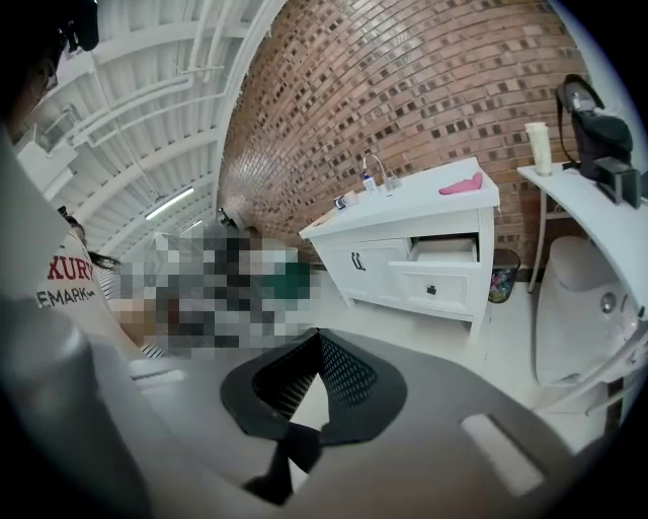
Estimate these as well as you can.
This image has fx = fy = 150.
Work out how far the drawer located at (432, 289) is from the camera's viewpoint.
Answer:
Around 0.675 m
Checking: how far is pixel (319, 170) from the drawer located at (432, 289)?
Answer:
Around 1.470 m
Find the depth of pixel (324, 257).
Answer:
Around 1.215 m
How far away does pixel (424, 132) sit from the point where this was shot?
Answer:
Around 0.747 m
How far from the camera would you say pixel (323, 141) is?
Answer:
Around 1.271 m
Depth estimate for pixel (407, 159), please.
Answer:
Around 0.932 m
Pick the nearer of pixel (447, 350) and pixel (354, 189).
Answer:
Pixel (447, 350)
